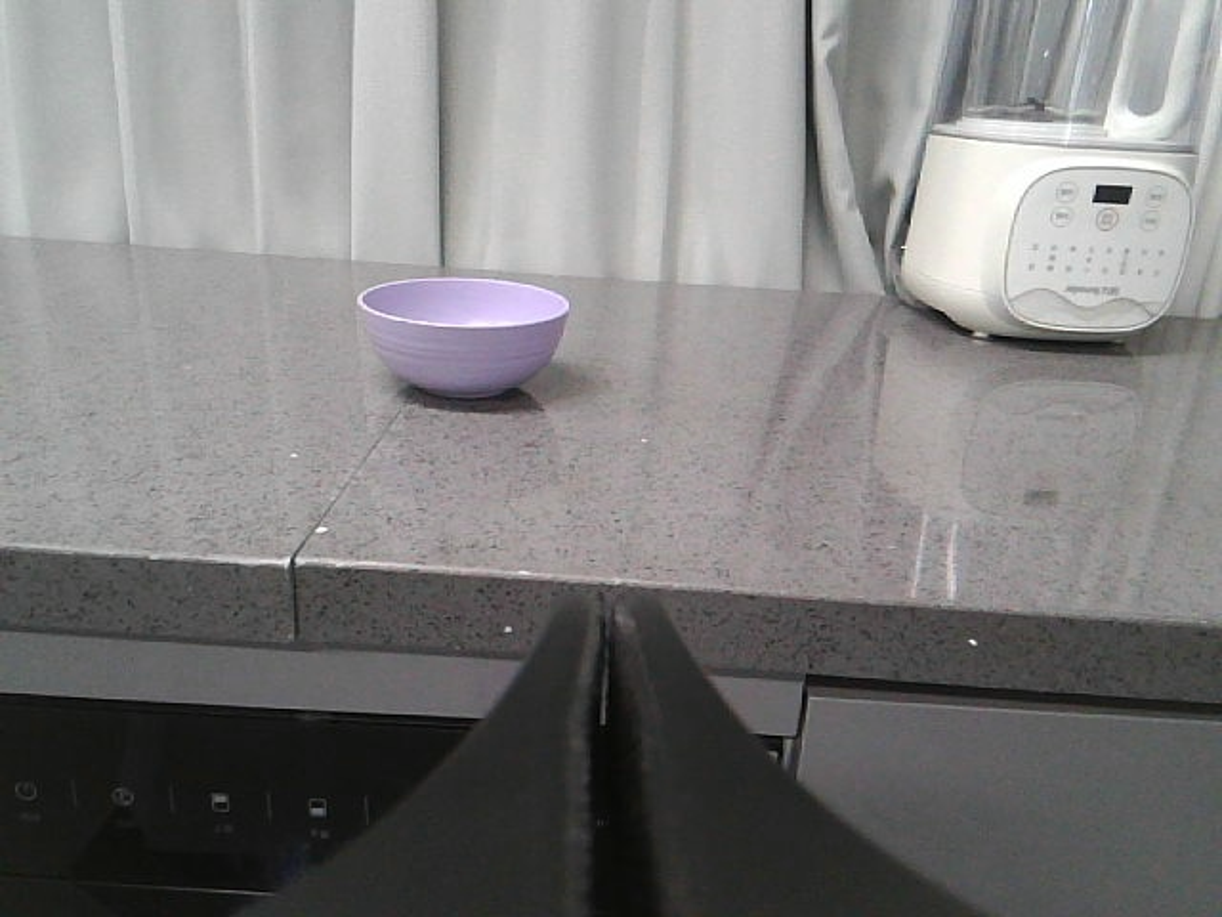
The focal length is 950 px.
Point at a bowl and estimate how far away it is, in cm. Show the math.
Pixel: (455, 335)
Edge pixels: (371, 338), (560, 338)
Size in the image = 560 - 371 = 189 px
Actual size ≈ 11.5 cm
Depth = focal length · actual size / size in the image = 950 · 11.5 / 189 = 57.8 cm
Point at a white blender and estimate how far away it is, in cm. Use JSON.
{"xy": [1051, 230], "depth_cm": 76.2}
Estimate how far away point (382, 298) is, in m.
0.630
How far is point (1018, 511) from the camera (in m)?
0.493
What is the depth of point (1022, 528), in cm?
47.4
